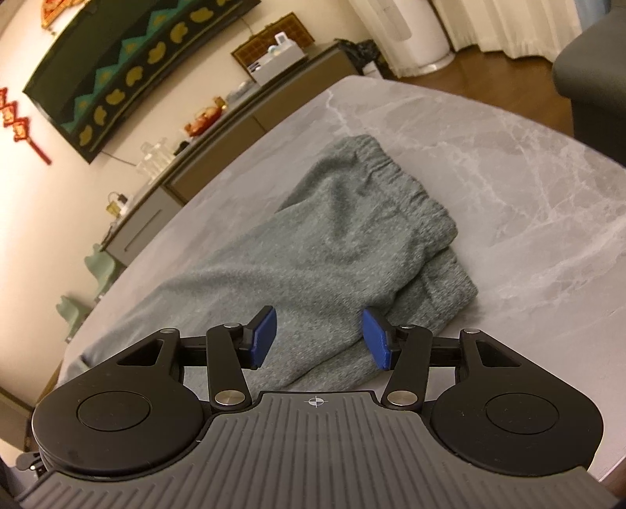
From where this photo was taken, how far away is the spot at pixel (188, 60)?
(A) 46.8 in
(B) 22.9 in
A
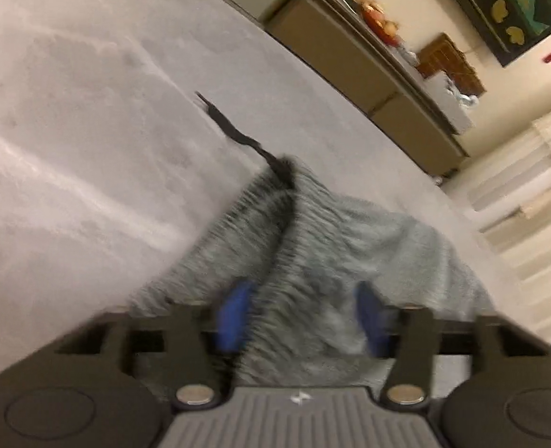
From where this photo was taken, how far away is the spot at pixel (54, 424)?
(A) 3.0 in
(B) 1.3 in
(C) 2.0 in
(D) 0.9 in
C
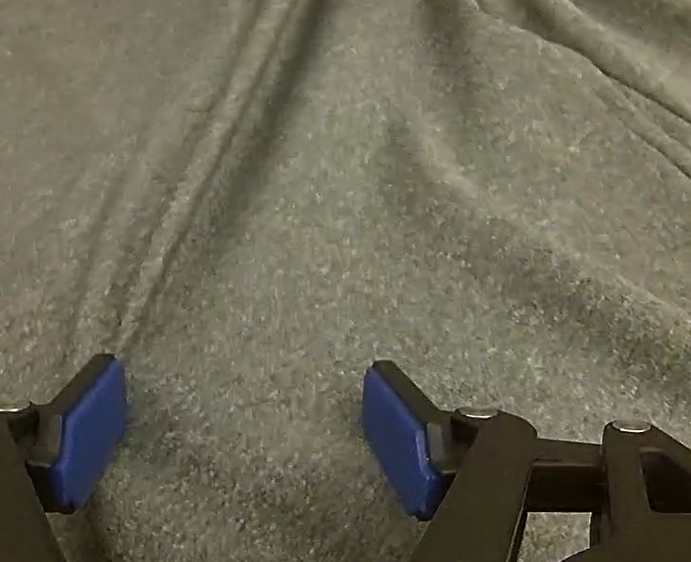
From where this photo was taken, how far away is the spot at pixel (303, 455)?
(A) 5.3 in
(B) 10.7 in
A
